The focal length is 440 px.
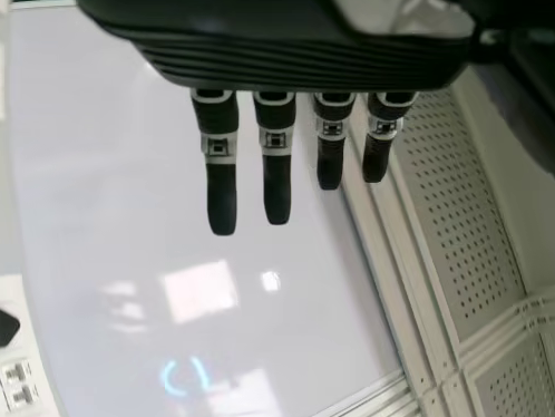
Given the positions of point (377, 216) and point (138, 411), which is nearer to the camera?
point (138, 411)

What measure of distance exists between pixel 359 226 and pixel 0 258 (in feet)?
1.41

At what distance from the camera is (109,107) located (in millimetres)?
484

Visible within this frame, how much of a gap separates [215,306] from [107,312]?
4.63 inches

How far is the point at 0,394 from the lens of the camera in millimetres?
301

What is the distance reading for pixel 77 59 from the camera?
480 mm

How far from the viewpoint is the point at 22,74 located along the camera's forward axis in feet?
1.44

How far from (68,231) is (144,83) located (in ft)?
0.68

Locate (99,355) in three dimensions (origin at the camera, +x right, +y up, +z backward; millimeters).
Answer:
(-178, -147, -404)

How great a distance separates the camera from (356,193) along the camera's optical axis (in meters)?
0.59

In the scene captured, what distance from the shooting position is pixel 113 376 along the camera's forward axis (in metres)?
0.40

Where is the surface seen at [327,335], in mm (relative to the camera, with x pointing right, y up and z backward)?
(59, -157, -524)

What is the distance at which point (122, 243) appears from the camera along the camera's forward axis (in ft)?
1.47

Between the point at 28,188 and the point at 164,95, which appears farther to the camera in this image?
the point at 164,95

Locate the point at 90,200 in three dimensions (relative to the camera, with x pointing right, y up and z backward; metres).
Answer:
(-0.200, 0.007, -0.445)

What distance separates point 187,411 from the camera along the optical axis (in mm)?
425

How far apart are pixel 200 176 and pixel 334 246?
0.641ft

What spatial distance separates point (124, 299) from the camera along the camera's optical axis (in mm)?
431

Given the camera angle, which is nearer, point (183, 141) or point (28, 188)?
point (28, 188)

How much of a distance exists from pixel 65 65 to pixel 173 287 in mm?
291

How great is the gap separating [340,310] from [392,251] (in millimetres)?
115
